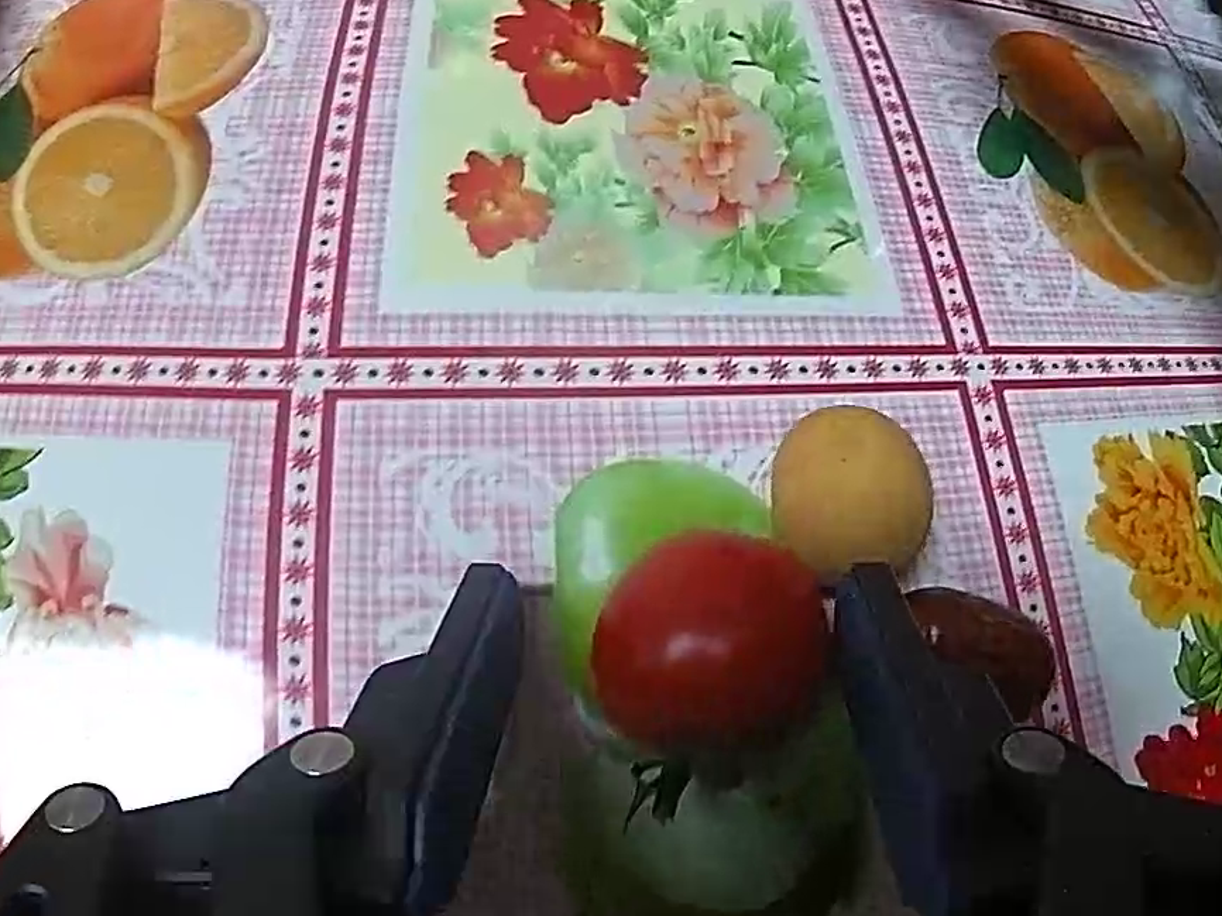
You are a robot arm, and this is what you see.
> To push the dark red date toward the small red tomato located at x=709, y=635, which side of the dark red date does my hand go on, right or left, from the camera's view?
right
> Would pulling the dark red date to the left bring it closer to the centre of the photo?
yes
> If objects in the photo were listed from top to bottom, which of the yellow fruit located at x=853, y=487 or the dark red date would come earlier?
the yellow fruit
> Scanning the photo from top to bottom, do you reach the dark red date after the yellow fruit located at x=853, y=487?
yes
